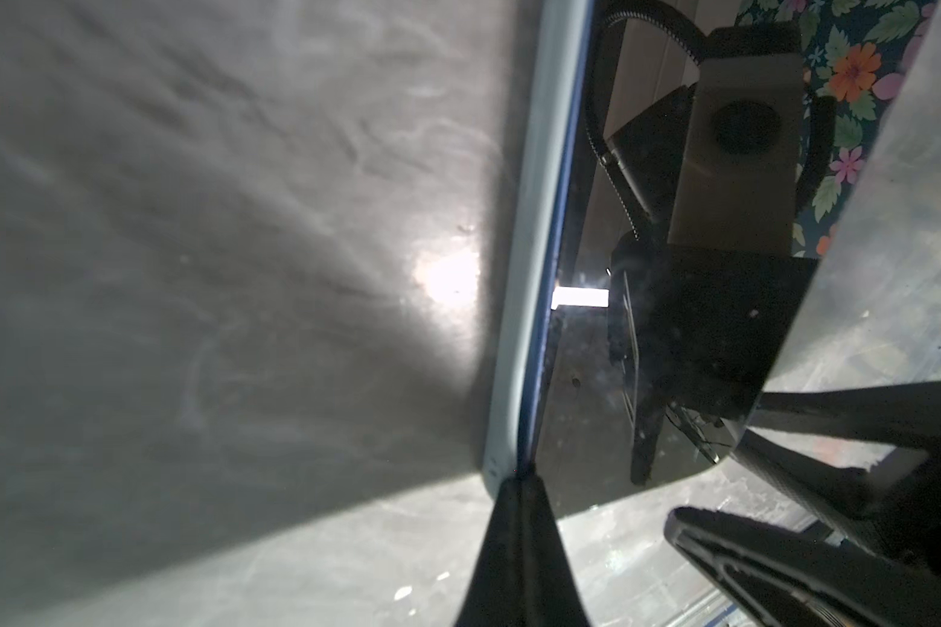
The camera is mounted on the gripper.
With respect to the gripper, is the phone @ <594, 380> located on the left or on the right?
My answer: right.
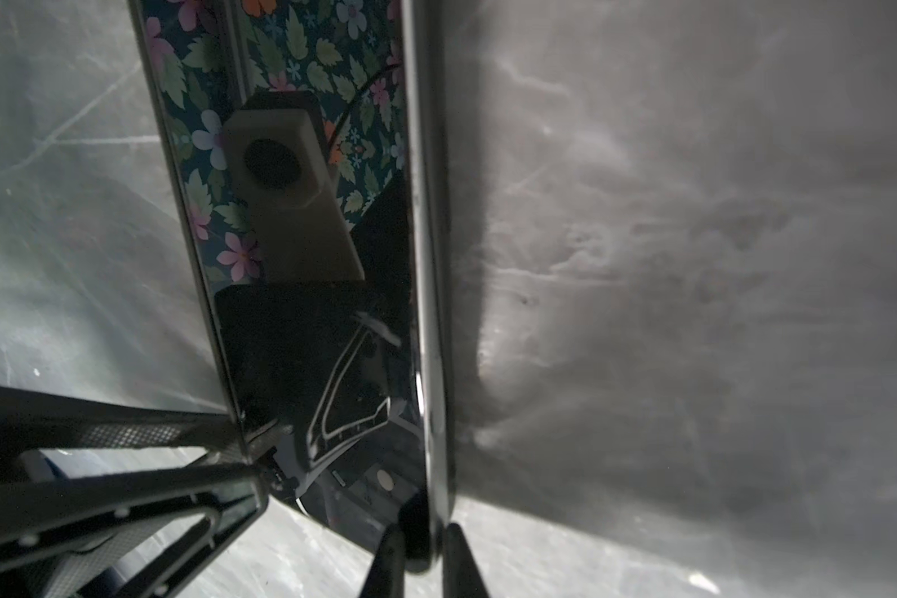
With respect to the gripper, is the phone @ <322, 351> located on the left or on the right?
My answer: left.
